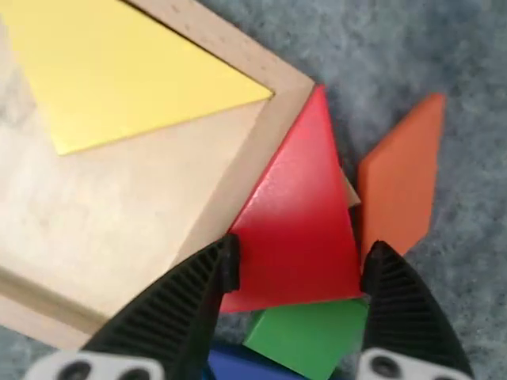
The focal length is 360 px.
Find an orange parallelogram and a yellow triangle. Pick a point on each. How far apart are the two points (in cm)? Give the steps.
Orange parallelogram: pixel (404, 178), depth: about 12.1 cm
Yellow triangle: pixel (120, 71), depth: about 10.9 cm
Offset across the image: about 9.6 cm
Depth offset = 12.1 - 10.9 = 1.2 cm
Total distance = sqrt(offset across the image^2 + depth offset^2) = sqrt(9.6^2 + 1.2^2) = 9.7 cm
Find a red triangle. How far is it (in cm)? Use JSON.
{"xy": [305, 222], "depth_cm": 11.8}
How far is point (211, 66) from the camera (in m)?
0.11
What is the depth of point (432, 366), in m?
0.07
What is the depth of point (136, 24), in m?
0.11
